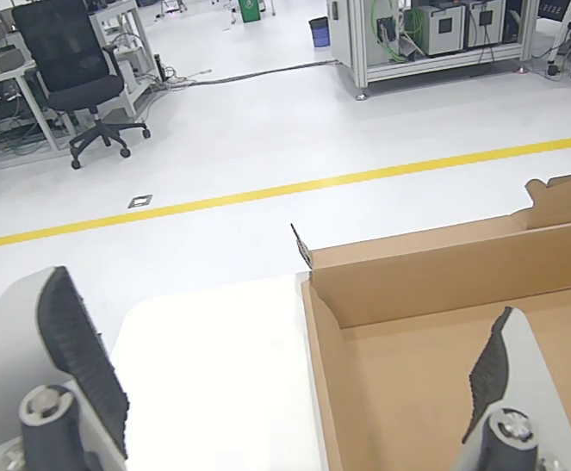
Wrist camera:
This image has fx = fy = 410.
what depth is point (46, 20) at 2823 millimetres
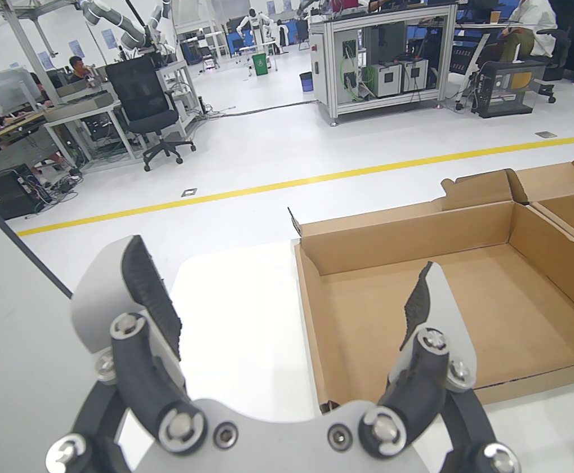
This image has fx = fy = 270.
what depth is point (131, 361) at 71 millimetres
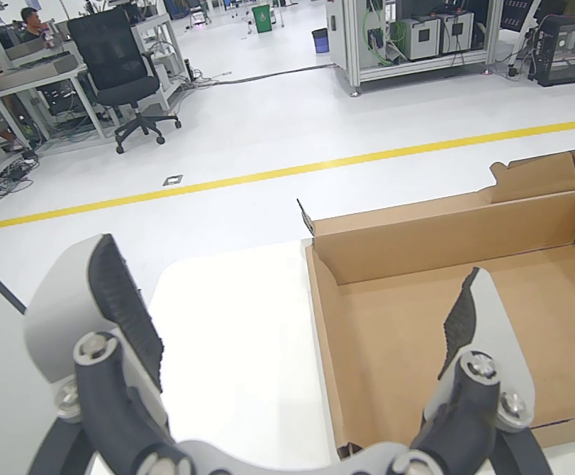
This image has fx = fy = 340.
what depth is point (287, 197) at 1955 millimetres
